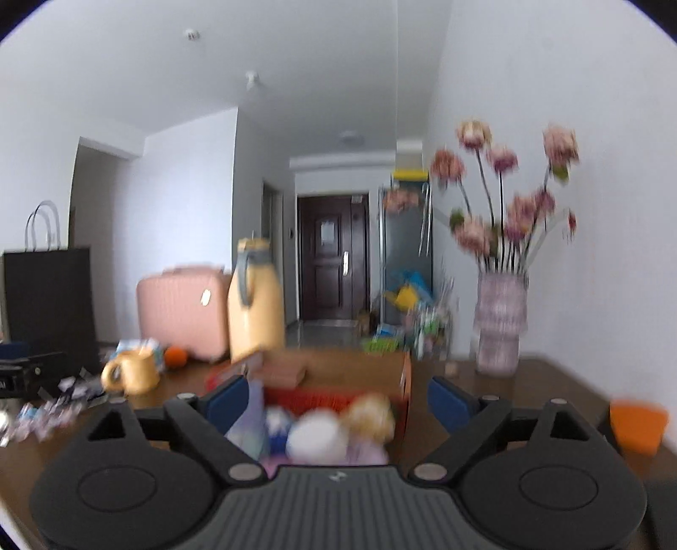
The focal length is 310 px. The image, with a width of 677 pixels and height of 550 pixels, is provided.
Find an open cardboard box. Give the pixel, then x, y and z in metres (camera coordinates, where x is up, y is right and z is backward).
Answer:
(360,368), at (-0.132, 0.042, -0.655)

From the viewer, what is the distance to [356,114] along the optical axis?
10.039ft

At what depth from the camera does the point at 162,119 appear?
2.697 m

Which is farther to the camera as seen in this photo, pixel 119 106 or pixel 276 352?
pixel 119 106

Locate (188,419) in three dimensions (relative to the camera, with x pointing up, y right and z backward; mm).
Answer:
(-31, -42, -75)

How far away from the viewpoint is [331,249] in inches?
196.64

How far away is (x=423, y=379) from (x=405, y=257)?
269.8cm

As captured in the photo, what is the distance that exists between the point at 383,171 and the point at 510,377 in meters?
4.655

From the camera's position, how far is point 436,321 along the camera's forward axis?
215.2 centimetres

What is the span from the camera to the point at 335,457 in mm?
295

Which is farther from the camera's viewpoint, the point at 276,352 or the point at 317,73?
the point at 317,73

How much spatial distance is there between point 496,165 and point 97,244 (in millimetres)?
4503

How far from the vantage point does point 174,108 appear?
8.265ft

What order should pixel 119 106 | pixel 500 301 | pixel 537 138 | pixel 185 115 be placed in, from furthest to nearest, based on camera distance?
pixel 185 115
pixel 119 106
pixel 537 138
pixel 500 301

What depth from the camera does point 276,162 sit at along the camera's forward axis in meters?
4.035

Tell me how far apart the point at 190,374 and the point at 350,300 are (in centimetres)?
441.0

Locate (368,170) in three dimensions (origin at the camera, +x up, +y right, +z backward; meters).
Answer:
(2.182, 0.458, -4.719)

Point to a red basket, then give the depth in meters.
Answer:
[339, 400], 0.436 meters

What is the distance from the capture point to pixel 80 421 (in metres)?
0.396

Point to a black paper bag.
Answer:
(47,296)

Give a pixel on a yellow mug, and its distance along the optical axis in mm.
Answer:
(131,372), 554 mm
